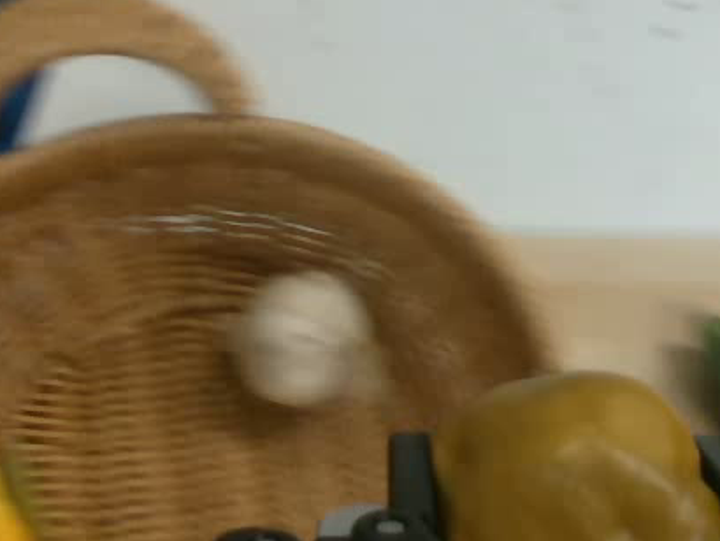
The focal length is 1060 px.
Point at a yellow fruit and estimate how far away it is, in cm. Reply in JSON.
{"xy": [578, 497], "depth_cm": 14.9}
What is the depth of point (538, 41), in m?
0.467
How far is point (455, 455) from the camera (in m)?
0.166
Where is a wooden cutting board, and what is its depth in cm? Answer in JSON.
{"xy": [620, 302], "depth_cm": 42.3}
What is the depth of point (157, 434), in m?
0.390
